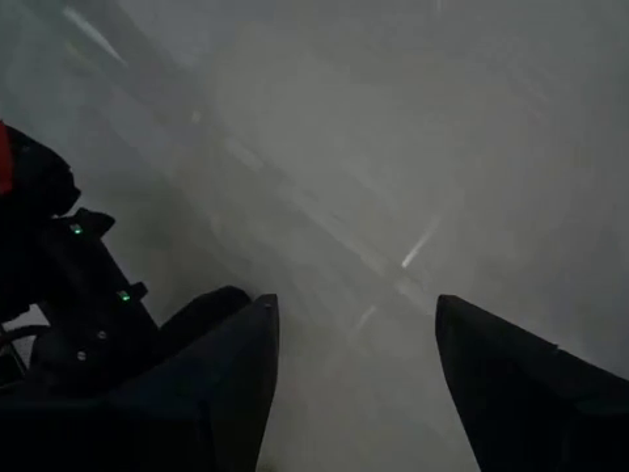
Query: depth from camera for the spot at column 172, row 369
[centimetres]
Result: 6.8 centimetres.
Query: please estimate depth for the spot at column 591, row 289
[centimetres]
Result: 18.9 centimetres.
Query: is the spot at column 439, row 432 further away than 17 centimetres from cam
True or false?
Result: True.
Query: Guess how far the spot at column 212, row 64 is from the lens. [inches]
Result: 12.7 inches.
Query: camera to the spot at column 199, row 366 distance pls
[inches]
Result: 2.7 inches.
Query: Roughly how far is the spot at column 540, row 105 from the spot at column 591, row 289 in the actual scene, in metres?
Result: 0.089 metres.
